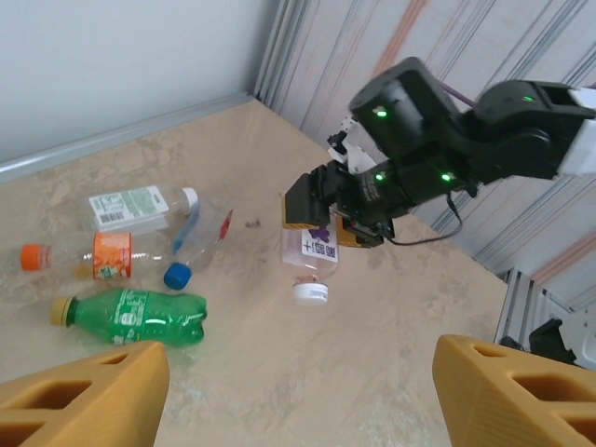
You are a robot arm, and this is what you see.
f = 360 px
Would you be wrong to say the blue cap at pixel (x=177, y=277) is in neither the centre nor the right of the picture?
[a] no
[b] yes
[a]
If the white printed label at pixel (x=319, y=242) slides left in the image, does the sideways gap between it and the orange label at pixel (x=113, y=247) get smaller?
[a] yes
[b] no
[a]
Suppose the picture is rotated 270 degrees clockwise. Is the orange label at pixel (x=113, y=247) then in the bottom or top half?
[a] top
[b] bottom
[b]
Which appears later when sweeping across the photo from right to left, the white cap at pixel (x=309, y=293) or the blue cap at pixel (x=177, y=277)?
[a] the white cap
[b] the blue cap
[b]
